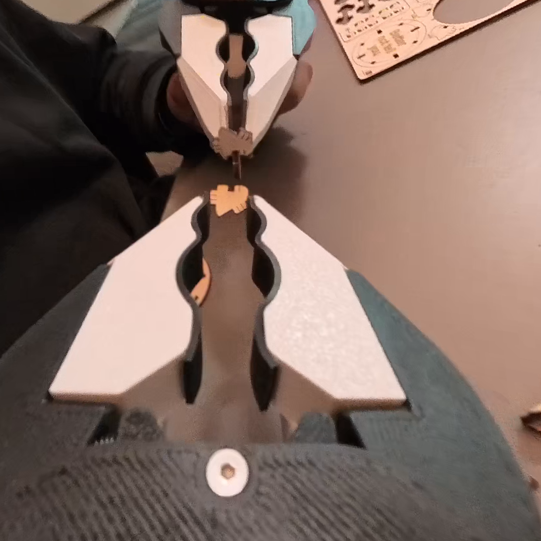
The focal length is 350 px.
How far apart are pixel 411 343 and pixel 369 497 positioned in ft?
0.114

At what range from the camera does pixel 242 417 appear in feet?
0.647

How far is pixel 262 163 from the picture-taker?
27.6 centimetres

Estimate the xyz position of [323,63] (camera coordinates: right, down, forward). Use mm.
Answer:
(46, -184, 297)

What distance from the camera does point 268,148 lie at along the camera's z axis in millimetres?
281

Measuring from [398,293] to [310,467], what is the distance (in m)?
0.149

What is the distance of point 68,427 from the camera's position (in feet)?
0.192

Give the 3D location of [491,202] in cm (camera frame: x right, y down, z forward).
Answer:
(11.1, -3.7, 19.1)

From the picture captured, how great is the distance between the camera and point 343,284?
9.3 centimetres

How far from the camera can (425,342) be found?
8.1 cm

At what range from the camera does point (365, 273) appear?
0.665 feet

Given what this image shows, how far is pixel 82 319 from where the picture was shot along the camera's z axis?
0.248 feet

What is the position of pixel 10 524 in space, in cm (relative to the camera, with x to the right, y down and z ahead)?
(-3.3, 3.2, 4.5)

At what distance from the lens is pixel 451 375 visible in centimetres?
7.5
